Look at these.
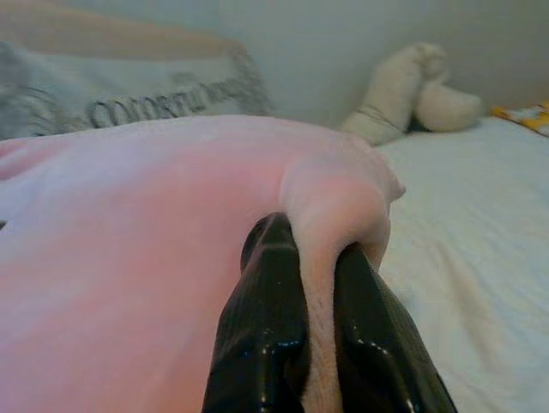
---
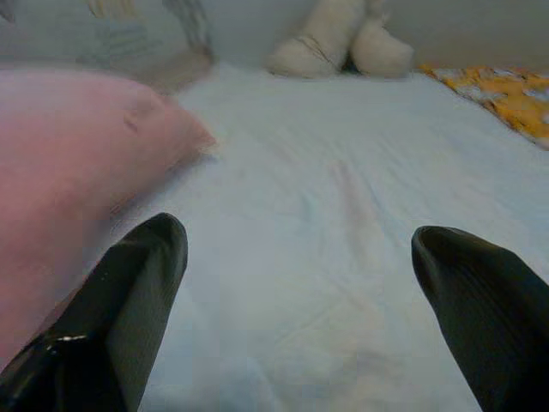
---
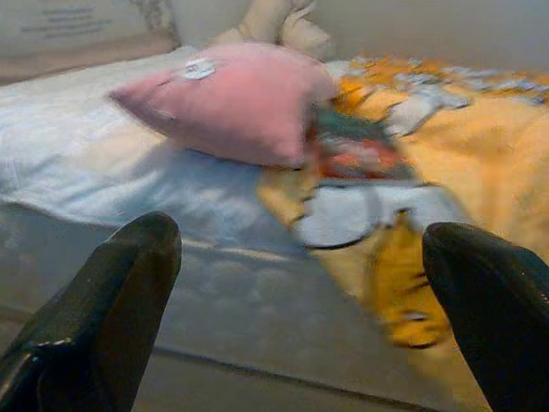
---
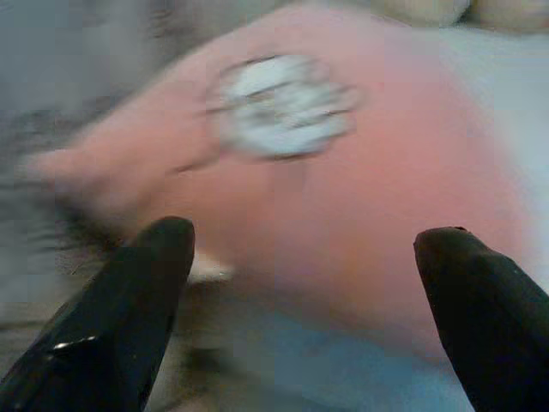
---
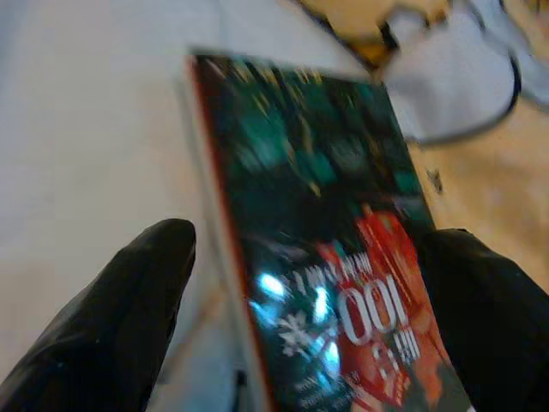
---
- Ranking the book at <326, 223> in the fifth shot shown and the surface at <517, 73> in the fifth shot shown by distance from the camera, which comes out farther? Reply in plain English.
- The surface at <517, 73> in the fifth shot shown lies farther out.
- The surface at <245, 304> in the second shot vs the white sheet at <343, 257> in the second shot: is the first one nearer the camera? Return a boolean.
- True
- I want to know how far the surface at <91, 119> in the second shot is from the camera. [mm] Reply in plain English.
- Maybe 332 millimetres.
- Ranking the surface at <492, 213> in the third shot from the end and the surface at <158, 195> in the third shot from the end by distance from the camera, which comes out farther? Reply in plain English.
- The surface at <158, 195> in the third shot from the end lies farther out.
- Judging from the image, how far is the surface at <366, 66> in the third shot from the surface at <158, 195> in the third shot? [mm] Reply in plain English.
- Straight line: 1033 millimetres.
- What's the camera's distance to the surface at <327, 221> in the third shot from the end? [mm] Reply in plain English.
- It's 470 millimetres away.
